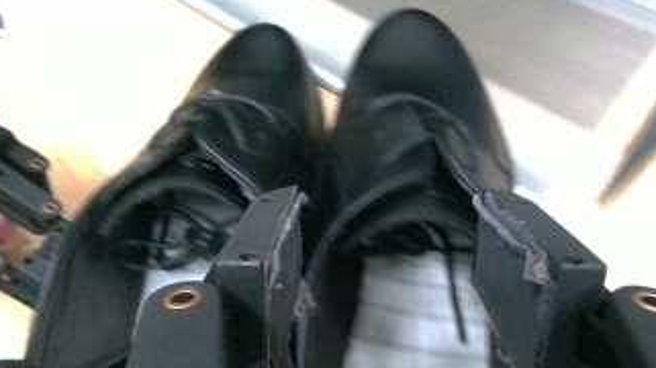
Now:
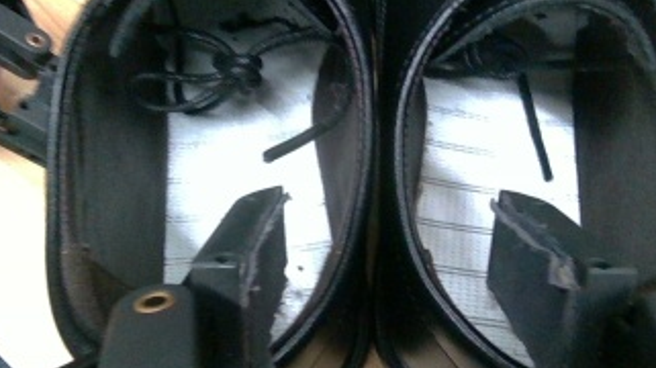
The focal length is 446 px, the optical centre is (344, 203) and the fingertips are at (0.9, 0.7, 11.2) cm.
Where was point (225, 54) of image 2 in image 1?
[195, 229]
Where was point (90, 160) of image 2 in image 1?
[72, 311]
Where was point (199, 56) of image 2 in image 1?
[177, 229]
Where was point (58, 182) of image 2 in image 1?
[41, 321]
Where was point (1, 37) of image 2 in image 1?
[22, 206]
